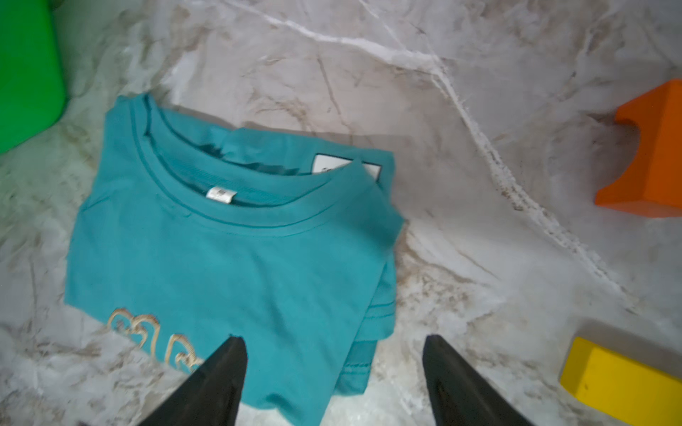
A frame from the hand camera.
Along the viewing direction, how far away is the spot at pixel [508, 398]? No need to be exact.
around 15 cm
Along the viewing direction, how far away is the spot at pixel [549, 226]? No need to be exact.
around 15 cm
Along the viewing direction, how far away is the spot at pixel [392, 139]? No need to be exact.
around 17 cm
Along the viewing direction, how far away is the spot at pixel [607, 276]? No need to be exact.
around 14 cm
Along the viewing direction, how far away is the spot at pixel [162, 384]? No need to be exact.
around 20 cm
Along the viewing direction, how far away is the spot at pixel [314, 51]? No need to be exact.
around 19 cm
